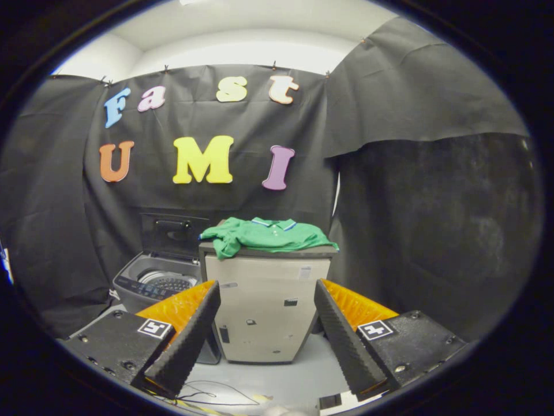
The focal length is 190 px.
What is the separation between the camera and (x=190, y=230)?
2.376ft

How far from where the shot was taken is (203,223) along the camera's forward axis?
73.0 cm

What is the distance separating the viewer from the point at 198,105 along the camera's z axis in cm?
88.0

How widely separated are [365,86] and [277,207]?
0.888 m

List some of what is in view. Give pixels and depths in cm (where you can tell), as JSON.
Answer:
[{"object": "green polo shirt", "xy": [266, 236], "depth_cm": 52.2}, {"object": "pale cabinet", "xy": [266, 312], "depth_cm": 52.4}, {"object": "top-loading washing machine", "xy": [157, 283], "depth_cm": 60.5}, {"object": "pale floor", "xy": [272, 381]}]

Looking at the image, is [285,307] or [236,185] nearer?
[285,307]

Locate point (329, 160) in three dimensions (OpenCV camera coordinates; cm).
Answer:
(30.3, -31.2, 100.5)

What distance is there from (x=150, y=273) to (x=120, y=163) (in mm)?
844

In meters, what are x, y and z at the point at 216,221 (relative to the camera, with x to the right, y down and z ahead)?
(-0.357, 0.091, 1.052)

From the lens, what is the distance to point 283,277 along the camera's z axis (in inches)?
19.50

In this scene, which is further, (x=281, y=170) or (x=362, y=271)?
(x=281, y=170)

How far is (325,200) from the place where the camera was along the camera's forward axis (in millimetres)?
1040

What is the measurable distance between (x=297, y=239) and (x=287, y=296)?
0.210 m

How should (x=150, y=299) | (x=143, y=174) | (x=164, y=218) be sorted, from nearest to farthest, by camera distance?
(x=150, y=299) < (x=164, y=218) < (x=143, y=174)

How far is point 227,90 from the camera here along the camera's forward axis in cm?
88.0

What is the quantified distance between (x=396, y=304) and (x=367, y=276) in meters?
0.227

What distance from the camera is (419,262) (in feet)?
1.492

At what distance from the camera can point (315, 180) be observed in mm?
1036
